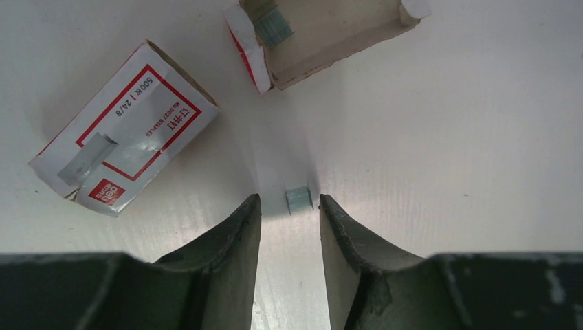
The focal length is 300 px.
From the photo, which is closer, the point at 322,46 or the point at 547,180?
the point at 322,46

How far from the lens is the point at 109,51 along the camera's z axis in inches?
4.78

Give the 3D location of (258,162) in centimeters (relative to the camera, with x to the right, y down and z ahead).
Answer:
(-1.8, -0.2, 14.6)

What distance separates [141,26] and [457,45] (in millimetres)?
145

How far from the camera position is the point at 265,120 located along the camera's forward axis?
14.1cm

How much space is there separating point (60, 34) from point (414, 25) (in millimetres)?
148

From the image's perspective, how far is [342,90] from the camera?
0.14m

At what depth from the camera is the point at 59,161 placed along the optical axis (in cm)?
11.5

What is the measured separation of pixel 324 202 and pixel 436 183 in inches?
3.04

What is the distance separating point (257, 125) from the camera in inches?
5.54

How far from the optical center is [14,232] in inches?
5.39

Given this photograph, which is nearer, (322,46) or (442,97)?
(322,46)

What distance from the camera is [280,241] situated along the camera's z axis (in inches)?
6.36

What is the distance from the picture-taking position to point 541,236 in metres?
0.19

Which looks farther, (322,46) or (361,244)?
(322,46)

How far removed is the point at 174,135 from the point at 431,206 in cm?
14.2

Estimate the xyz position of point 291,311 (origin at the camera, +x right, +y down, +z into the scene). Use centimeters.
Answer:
(-0.2, 8.7, 17.8)

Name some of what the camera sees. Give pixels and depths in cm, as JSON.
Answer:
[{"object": "open cardboard tray", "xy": [323, 34], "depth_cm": 13.0}, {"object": "grey staple block", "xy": [273, 27], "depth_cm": 12.6}]
